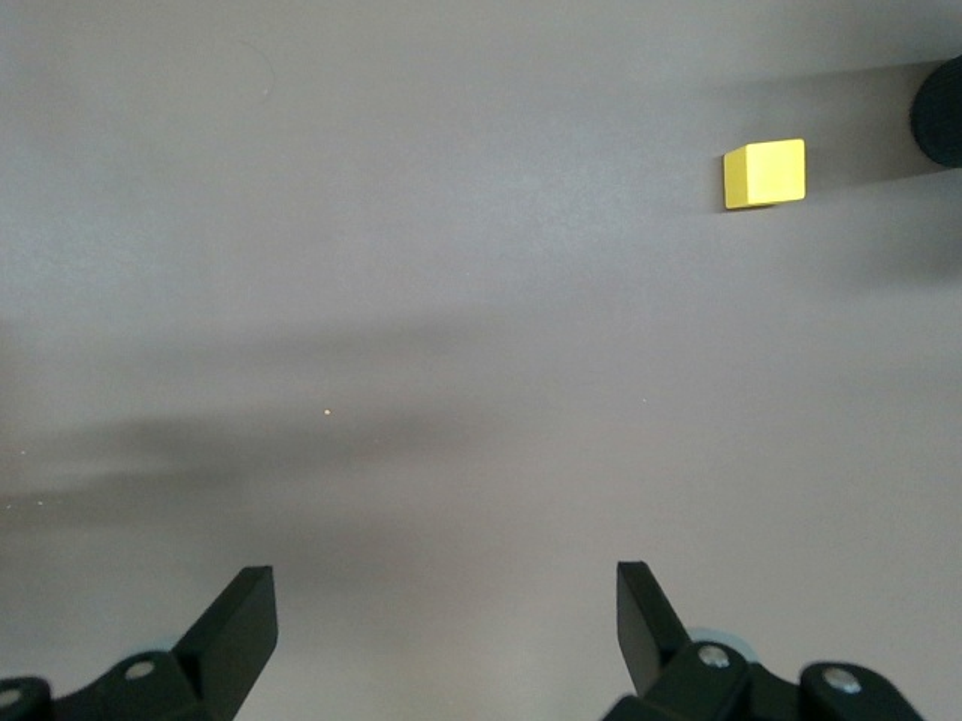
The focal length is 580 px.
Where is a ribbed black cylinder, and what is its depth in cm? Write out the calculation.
Pixel: (937, 108)
Edge pixels: (936, 71), (936, 161)
Size in pixels = 161 - 71 = 90 px
True size ≈ 7.7 cm
Distance = focal length × true size / size in pixels = 580 × 7.7 / 90 = 49.6 cm
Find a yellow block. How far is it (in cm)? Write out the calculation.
Pixel: (762, 171)
Edge pixels: (761, 144), (768, 205)
Size in pixels = √((768 - 761)² + (205 - 144)²) = 61 px
True size ≈ 5.1 cm
Distance = focal length × true size / size in pixels = 580 × 5.1 / 61 = 48.5 cm
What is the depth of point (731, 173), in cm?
52.0
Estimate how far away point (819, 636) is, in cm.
61.7
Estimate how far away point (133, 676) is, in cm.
10.1
